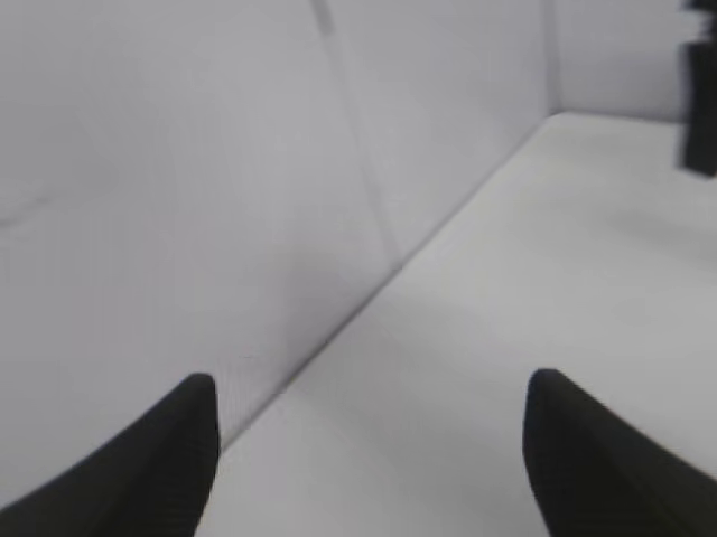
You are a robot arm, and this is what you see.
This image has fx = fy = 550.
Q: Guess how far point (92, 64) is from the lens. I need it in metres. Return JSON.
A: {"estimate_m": 0.31}
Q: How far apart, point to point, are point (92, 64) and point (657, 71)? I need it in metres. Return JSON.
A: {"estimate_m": 0.61}
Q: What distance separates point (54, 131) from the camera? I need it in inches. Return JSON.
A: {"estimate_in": 12}
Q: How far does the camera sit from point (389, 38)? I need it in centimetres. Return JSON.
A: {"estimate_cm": 49}
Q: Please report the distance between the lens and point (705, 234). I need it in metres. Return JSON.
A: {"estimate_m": 0.52}
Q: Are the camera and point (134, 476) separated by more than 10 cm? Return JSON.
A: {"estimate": false}
